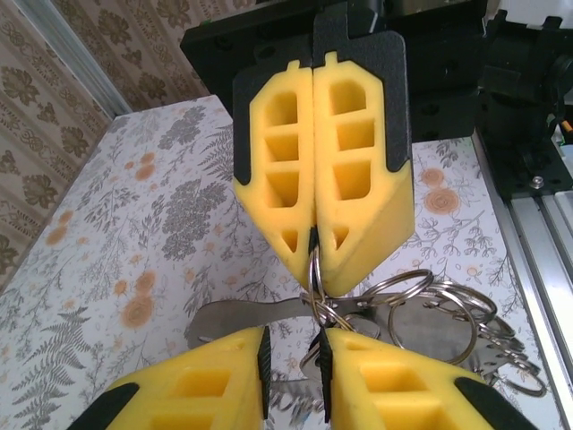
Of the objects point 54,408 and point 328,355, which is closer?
point 328,355

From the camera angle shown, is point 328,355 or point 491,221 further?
point 491,221

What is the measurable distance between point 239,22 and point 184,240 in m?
0.41

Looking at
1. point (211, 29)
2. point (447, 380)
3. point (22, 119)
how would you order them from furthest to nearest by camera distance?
point (22, 119) → point (211, 29) → point (447, 380)

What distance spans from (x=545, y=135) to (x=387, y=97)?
1.393 feet

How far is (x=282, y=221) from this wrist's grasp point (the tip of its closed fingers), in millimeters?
33

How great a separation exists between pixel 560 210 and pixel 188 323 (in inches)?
16.93

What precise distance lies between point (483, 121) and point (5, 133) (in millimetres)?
767

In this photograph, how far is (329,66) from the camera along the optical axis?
0.10 metres

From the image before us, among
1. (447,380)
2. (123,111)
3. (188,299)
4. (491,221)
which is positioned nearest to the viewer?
(447,380)

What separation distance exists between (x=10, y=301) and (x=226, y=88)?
1.914ft

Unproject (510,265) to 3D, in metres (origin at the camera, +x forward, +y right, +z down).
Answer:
(0.344, 0.220, 0.050)

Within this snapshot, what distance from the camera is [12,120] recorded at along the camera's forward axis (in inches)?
24.52

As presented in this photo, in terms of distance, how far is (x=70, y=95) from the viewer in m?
0.74

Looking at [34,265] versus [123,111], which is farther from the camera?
[123,111]

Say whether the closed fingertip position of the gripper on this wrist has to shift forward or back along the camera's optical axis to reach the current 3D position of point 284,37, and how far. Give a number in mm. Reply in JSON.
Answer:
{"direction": "forward", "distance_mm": 23}

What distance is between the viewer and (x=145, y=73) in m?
0.78

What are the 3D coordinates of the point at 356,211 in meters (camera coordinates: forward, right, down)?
(0.091, 0.017, -0.001)

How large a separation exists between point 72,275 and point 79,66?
49.6cm

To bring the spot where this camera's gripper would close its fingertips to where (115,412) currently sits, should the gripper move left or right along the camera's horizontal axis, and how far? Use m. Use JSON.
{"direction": "left", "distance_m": 0.030}

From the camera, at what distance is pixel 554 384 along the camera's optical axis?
0.28 m

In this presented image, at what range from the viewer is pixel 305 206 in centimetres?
9.6

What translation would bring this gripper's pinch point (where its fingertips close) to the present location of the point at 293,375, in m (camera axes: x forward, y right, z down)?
(0.246, 0.002, 0.122)

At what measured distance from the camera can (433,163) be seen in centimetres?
45.2

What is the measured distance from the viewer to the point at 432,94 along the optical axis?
133 mm

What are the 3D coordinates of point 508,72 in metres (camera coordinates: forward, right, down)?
(0.343, 0.217, -0.142)

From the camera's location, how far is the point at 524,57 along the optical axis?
32.9cm
